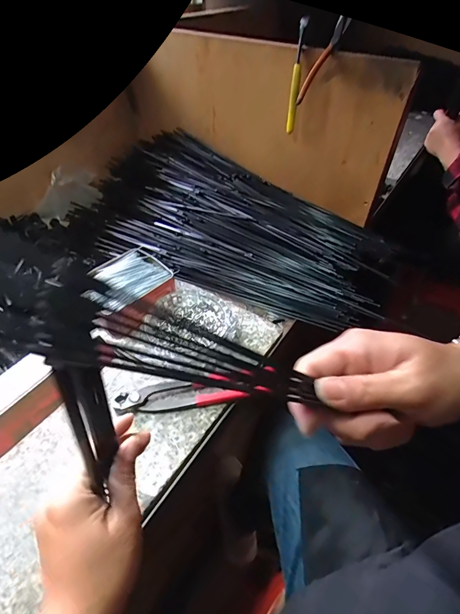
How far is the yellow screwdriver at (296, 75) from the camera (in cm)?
59.2
